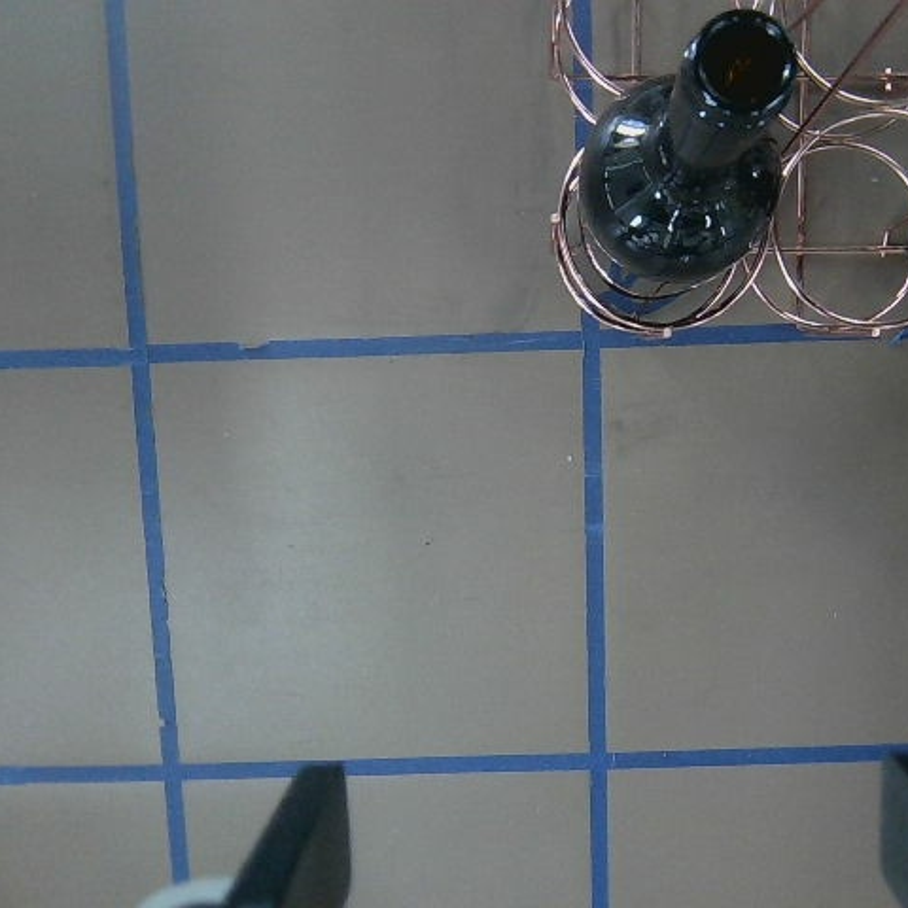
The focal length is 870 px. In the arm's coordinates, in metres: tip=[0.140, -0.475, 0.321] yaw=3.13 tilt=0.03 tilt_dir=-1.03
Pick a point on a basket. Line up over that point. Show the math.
Basket: at (842, 241)
Where the gripper would land: (576, 519)
Offset right in the picture ≈ 0.142 m
Offset up in the picture ≈ 0.148 m
Picture right, in the arm's axes = (cos(yaw), sin(yaw)) = (cos(3.13), sin(3.13)) = (-1.000, 0.012)
Picture up, in the arm's axes = (-sin(yaw), cos(yaw)) = (-0.012, -1.000)
Move = offset right × picture right + offset up × picture up = 0.142 × (-1.000, 0.012) + 0.148 × (-0.012, -1.000) = (-0.144, -0.146) m
Goal = tip + move = (0.140, -0.475) + (-0.144, -0.146) = (-0.004, -0.621) m
Length of the move = √((-0.144)² + (-0.146)²) = 0.205 m
Lined up before the move (within 0.02 m)? 0.205 ≥ 0.02, so no
